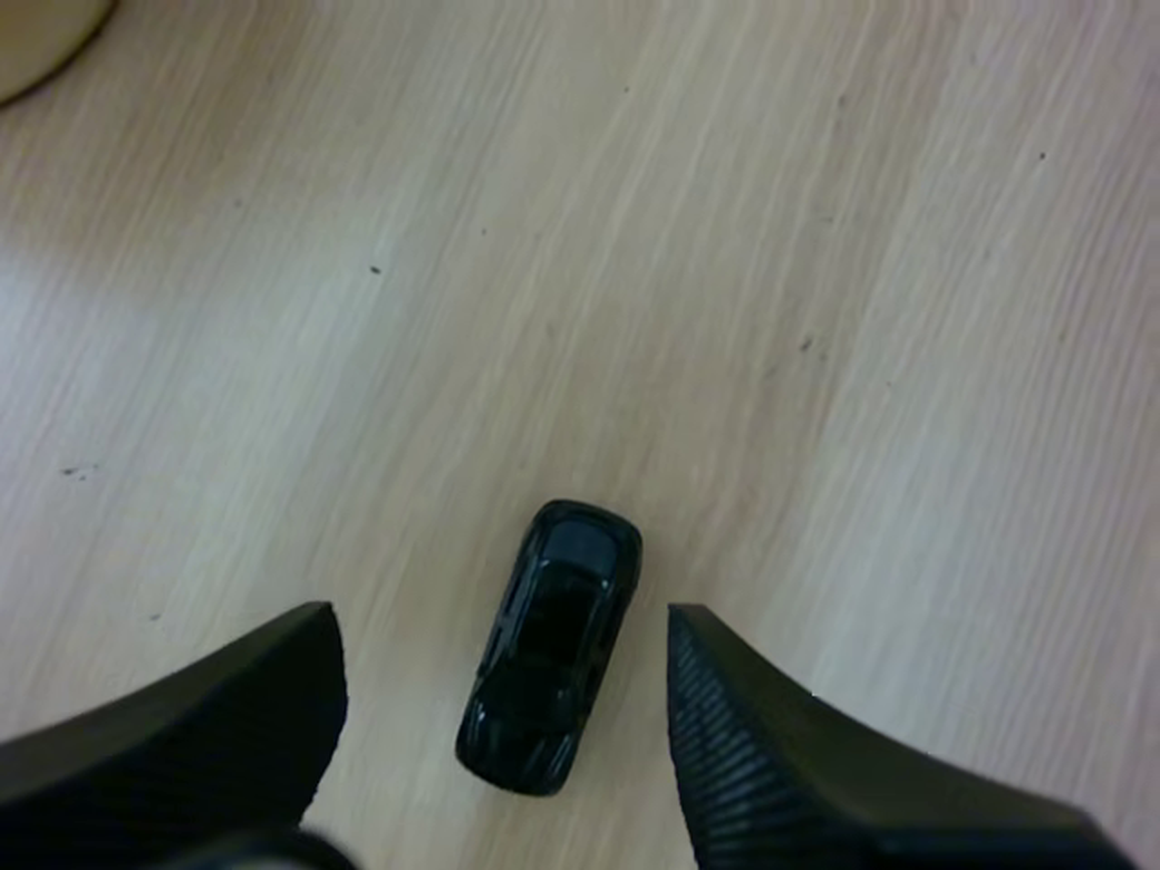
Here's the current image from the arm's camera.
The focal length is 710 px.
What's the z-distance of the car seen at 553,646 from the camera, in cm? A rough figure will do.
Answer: about 15 centimeters
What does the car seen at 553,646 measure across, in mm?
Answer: about 27 millimeters
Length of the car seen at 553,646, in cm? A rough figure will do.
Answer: about 7 centimeters
